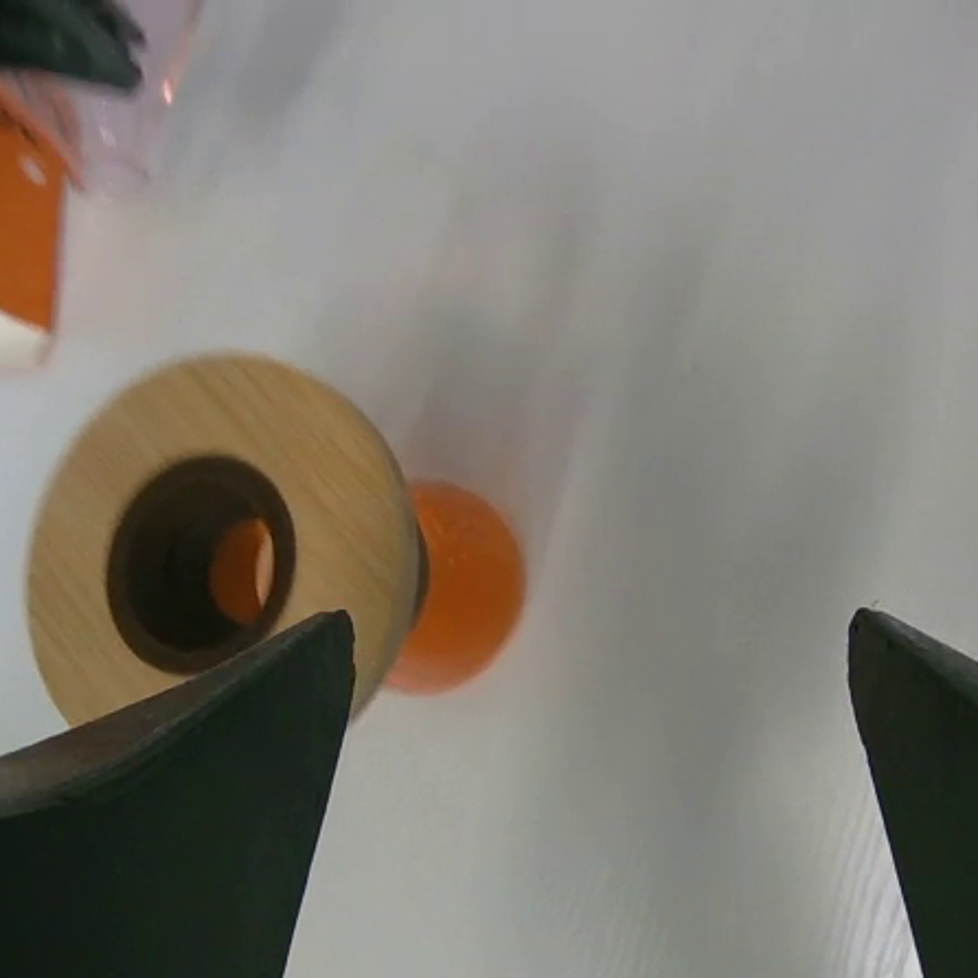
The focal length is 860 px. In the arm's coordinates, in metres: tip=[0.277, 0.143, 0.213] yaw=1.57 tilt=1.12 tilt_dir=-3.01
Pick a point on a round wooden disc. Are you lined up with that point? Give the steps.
Round wooden disc: at (240, 406)
Where the gripper would land, going straight down: (735, 674)
Offset right in the image ~ -0.116 m
Offset up in the image ~ 0.070 m
Image right, in the arm's axes = (cos(yaw), sin(yaw)) = (cos(1.57), sin(1.57)) = (0.001, 1.000)
Image up, in the arm's axes = (-sin(yaw), cos(yaw)) = (-1.000, 0.001)
Move = offset right * image right + offset up * image up = -0.116 * (0.001, 1.000) + 0.070 * (-1.000, 0.001) = (-0.070, -0.116) m
Goal = tip + move = (0.277, 0.143) + (-0.070, -0.116) = (0.207, 0.027) m
Length of the move = sqrt((-0.070)**2 + (-0.116)**2) = 0.135 m
Lined up (within 0.02 m)? 0.135 >= 0.02, so no
